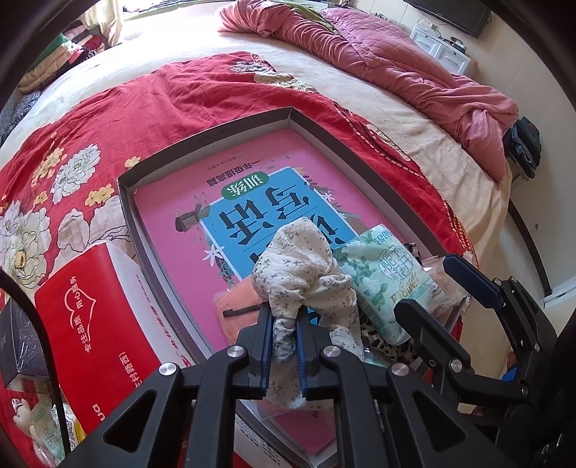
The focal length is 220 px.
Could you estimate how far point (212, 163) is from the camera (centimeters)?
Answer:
around 21.2 centimeters
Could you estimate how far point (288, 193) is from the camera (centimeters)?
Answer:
around 21.3 centimeters
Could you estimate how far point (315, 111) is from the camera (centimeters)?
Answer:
around 27.9 centimeters
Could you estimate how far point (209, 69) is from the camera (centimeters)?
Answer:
around 33.4 centimeters
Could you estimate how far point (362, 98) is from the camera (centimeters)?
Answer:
around 36.0 centimeters
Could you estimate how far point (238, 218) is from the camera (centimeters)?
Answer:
around 19.3 centimeters
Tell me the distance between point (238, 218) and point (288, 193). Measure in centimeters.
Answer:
around 5.7 centimeters
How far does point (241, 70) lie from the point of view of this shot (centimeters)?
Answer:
around 34.3 centimeters
